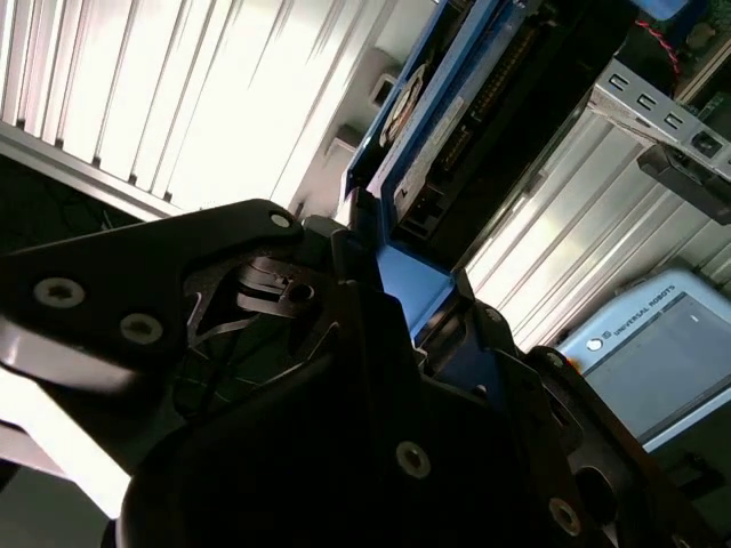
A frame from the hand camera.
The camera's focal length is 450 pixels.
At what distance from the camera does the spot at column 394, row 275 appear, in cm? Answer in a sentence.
The spot at column 394, row 275 sits 13.0 centimetres from the camera.
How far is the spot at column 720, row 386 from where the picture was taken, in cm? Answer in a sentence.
In camera coordinates, the spot at column 720, row 386 has a depth of 56.0 centimetres.
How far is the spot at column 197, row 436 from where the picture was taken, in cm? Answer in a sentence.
The range from the camera to the spot at column 197, row 436 is 6.2 centimetres.
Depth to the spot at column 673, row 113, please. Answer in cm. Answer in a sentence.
The camera sees the spot at column 673, row 113 at a depth of 26.6 centimetres.
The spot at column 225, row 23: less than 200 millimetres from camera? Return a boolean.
false
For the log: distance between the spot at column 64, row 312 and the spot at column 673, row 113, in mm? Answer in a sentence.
The 3D distance between the spot at column 64, row 312 and the spot at column 673, row 113 comes to 319 millimetres.
